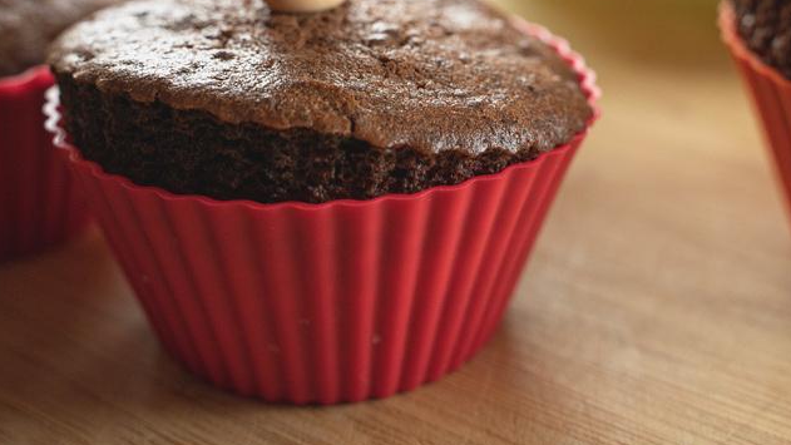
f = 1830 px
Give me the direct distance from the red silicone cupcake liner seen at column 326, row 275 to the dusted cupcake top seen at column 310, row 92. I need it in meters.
It's about 0.024 m.
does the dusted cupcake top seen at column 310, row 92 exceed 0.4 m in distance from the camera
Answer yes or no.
No
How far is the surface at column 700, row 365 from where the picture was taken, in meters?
Estimated at 0.248 m.
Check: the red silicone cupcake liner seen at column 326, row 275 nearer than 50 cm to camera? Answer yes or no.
Yes
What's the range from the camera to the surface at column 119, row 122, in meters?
Somewhere near 0.232 m.
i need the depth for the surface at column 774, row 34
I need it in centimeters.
Approximately 26.2 cm.
